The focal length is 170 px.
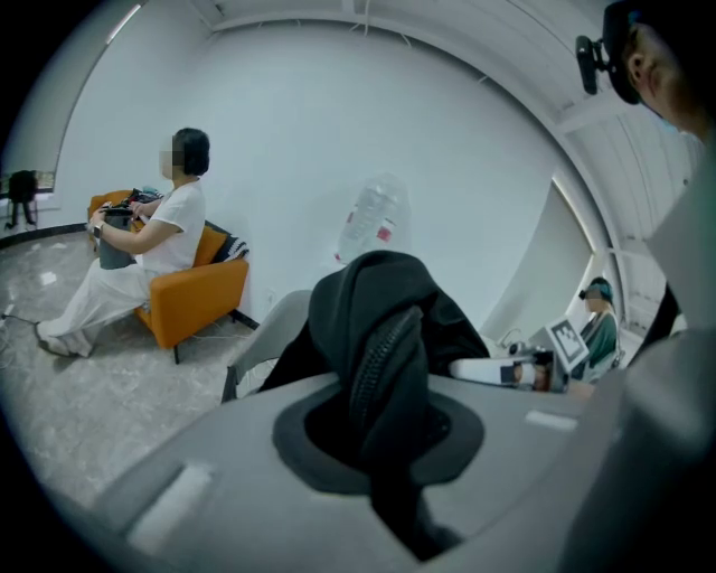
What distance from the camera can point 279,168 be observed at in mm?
898

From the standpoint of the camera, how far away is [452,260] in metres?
1.06

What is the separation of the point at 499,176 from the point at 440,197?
1.921 ft

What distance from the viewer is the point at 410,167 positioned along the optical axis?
0.89m

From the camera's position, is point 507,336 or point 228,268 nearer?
point 228,268

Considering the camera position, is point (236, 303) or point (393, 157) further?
point (236, 303)

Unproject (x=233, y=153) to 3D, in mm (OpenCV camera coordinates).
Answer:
(-922, -936, 842)

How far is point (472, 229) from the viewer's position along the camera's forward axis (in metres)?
1.02

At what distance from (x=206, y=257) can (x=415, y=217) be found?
1.42 m

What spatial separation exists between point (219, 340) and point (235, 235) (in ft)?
2.80

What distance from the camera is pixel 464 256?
1.07 meters

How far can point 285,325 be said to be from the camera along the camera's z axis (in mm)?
673

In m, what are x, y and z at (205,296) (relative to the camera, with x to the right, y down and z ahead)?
(-1.042, 0.073, 0.878)

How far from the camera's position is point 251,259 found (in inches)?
40.54

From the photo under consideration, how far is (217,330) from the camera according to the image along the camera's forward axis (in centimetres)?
114.7

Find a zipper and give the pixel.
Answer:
(383,357)

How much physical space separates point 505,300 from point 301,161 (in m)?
1.96
